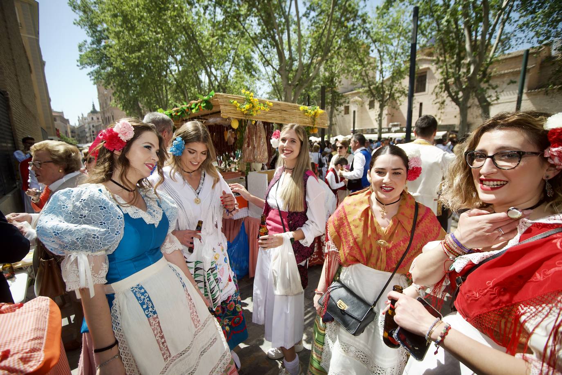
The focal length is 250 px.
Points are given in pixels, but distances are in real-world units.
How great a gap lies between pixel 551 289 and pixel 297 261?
1.86 m

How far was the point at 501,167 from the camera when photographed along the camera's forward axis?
1.02 metres

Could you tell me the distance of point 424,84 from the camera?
28953mm

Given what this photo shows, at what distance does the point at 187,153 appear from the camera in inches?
90.8

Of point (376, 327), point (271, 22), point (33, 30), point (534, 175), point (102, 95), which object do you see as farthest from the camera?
point (102, 95)

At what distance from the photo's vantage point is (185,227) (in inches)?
90.1

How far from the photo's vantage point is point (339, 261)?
76.3 inches

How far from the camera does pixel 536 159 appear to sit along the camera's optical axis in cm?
99

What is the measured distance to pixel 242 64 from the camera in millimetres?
16219

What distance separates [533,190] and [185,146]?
2.33 meters

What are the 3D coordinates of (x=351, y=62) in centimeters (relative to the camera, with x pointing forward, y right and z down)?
(2022, 568, -1001)

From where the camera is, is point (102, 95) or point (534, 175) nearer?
point (534, 175)

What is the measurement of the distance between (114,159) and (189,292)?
39.4 inches

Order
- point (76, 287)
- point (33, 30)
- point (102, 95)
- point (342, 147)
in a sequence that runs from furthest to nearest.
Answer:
point (102, 95), point (33, 30), point (342, 147), point (76, 287)

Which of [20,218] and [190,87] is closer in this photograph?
[20,218]

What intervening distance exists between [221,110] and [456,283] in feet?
10.3

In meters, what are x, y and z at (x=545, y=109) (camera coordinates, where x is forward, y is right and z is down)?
(18.86, 19.76, -5.79)

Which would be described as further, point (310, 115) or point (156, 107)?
point (156, 107)

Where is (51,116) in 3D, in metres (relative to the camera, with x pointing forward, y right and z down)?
(22.44, -20.42, -6.31)

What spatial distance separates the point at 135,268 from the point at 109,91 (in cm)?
7755

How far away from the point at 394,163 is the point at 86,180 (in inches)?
79.0

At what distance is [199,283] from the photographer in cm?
227

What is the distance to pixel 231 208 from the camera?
8.30 ft
